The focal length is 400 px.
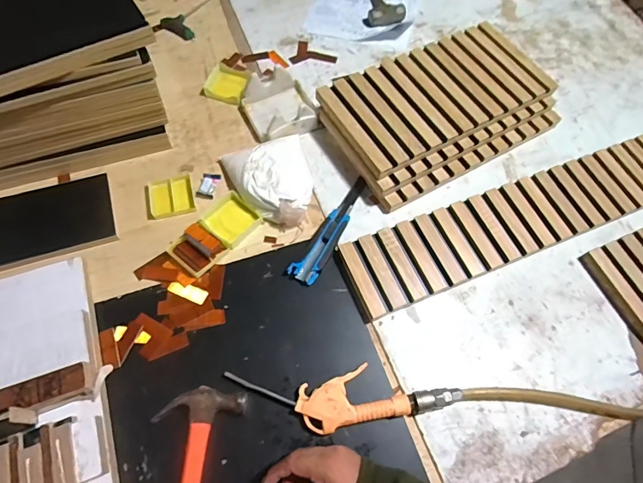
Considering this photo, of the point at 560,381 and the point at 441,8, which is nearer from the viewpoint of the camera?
the point at 560,381

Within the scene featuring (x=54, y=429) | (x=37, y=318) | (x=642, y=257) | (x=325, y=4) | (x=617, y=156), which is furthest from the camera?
(x=325, y=4)

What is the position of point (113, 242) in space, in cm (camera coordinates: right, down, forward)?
(-29.5, 0.2, 57.1)

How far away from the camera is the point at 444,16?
798 mm

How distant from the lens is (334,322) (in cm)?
53.7

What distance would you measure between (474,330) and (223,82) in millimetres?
568

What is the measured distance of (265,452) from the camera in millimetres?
462

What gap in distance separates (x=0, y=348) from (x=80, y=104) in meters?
0.325

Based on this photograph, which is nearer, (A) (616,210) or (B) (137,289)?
(B) (137,289)

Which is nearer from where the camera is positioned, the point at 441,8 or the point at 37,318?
the point at 37,318

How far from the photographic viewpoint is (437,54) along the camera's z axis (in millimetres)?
669

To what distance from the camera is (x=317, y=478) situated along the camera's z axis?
402 mm

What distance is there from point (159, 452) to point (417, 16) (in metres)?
0.851

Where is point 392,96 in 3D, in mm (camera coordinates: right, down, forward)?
(111, -228, 630)

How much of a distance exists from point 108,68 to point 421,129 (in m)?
0.437

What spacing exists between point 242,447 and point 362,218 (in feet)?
1.119

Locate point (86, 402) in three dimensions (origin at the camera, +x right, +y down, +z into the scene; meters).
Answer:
(-0.271, 0.185, 0.462)

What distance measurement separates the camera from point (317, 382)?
496 millimetres

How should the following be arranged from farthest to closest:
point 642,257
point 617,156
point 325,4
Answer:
point 325,4
point 617,156
point 642,257

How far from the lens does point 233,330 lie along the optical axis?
52.7cm

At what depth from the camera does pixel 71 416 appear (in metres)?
0.446

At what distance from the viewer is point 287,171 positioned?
592mm

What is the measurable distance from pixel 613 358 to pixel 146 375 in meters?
0.606
